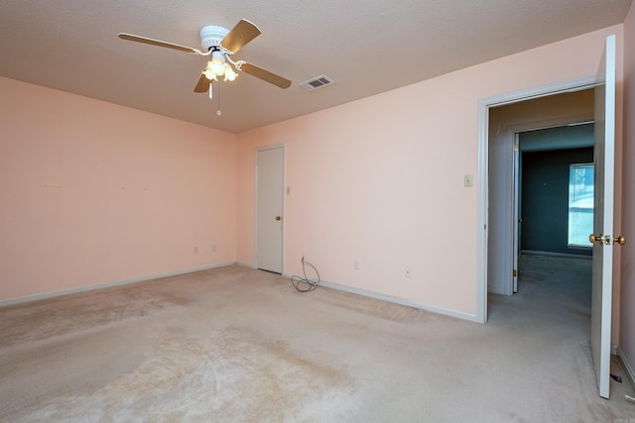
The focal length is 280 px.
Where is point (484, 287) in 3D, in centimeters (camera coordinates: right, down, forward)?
(160, 73, 264)

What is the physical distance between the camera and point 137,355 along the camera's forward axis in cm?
209

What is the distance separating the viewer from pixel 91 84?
310 centimetres

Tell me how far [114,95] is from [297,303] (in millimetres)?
3395

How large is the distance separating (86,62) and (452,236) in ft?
12.8

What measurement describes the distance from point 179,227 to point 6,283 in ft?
6.36

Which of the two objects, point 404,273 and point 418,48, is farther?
point 404,273

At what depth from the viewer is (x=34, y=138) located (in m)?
3.18

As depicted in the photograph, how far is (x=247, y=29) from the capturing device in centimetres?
159

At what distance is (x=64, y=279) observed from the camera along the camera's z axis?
3.42 m

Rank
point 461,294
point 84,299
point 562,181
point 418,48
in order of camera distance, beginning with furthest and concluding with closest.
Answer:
1. point 562,181
2. point 84,299
3. point 461,294
4. point 418,48

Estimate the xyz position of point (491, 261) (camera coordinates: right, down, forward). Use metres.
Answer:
(2.25, 0.64, 3.57)

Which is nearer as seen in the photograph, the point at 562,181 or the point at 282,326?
the point at 282,326

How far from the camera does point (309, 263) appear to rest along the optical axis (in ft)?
13.4

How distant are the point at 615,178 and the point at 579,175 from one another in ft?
18.0

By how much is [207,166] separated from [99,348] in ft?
10.7

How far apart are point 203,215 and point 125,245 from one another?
4.05ft

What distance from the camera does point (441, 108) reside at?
2844mm

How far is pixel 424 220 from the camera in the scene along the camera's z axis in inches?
117

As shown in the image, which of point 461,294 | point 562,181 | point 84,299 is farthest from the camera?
point 562,181

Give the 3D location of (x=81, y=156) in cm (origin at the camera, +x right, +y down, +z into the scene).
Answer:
(-301, -71, 352)

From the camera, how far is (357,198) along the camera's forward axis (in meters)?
3.54

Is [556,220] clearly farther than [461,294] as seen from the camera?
Yes
